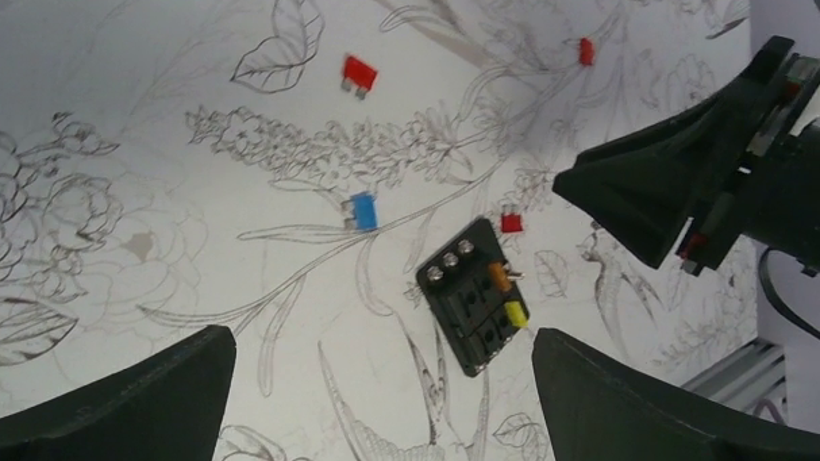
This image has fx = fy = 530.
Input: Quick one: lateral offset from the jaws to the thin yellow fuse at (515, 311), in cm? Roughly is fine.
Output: right 9cm
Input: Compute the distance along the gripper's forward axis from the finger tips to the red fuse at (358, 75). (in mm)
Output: approximately 189mm
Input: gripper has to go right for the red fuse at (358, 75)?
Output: no
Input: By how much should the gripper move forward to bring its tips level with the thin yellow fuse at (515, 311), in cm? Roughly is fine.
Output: approximately 12cm
